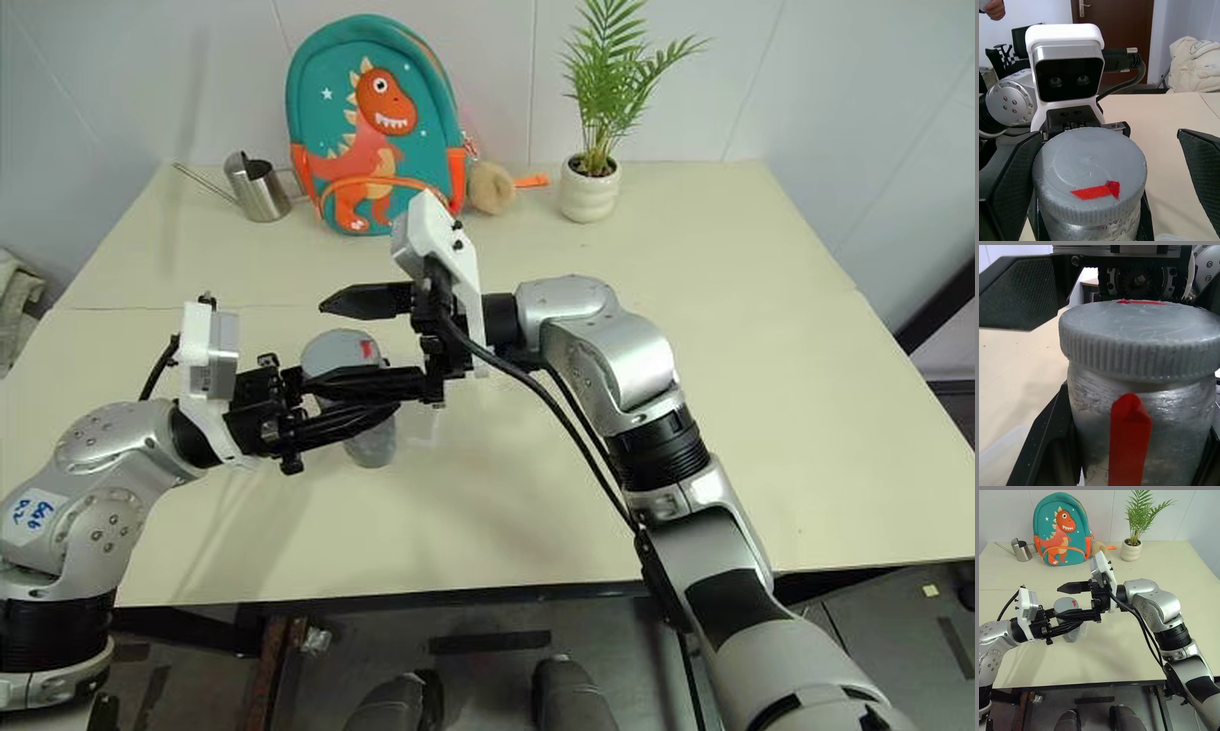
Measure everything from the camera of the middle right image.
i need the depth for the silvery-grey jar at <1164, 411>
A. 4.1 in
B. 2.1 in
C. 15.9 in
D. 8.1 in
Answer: B.
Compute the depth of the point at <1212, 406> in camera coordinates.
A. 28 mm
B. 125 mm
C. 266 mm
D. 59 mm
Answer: D.
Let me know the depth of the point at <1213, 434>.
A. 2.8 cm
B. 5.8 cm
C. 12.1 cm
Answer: B.
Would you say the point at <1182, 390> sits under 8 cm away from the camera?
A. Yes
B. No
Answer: A.
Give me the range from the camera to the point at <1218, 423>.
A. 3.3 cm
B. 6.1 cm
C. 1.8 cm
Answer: B.
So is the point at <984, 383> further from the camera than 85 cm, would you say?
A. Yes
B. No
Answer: B.
